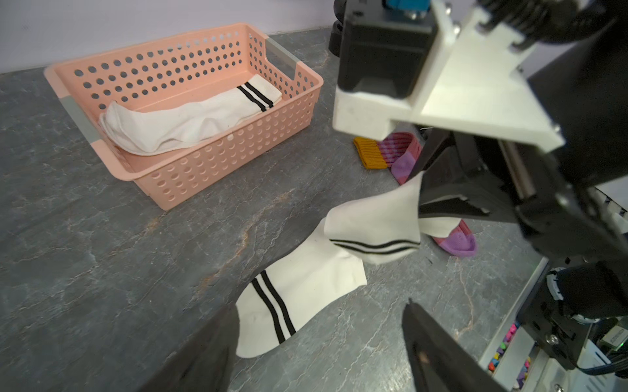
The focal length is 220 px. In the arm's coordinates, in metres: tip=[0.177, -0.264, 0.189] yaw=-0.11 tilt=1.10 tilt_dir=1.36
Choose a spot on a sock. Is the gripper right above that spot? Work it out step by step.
Sock: pixel (319, 272)
Where the gripper would land: (285, 343)
Offset right in the image ≈ 0.037 m
Offset up in the image ≈ 0.069 m
Image right, in the arm's axes = (cos(yaw), sin(yaw)) = (cos(-0.11), sin(-0.11)) = (0.994, -0.110)
Image up, in the arm's axes = (-sin(yaw), cos(yaw)) = (0.110, 0.994)
Move = offset right * image right + offset up * image up = 0.037 * (0.994, -0.110) + 0.069 * (0.110, 0.994) = (0.044, 0.065) m
New position = tip + move = (0.177, -0.264) + (0.044, 0.065) = (0.221, -0.199) m
Length of the move = sqrt(0.044^2 + 0.065^2) = 0.078 m
Lined up (within 0.02 m)? 0.078 >= 0.02, so no
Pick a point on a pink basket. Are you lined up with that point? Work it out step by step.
Pink basket: pixel (162, 74)
Where the gripper would land: (285, 343)
Offset right in the image ≈ -0.230 m
Offset up in the image ≈ 0.344 m
Image right, in the arm's axes = (cos(yaw), sin(yaw)) = (cos(-0.11), sin(-0.11)) = (0.994, -0.110)
Image up, in the arm's axes = (-sin(yaw), cos(yaw)) = (0.110, 0.994)
Move = offset right * image right + offset up * image up = -0.230 * (0.994, -0.110) + 0.344 * (0.110, 0.994) = (-0.191, 0.367) m
New position = tip + move = (0.177, -0.264) + (-0.191, 0.367) = (-0.014, 0.103) m
Length of the move = sqrt((-0.191)^2 + 0.367^2) = 0.414 m
Lined up (within 0.02 m)? 0.414 >= 0.02, so no
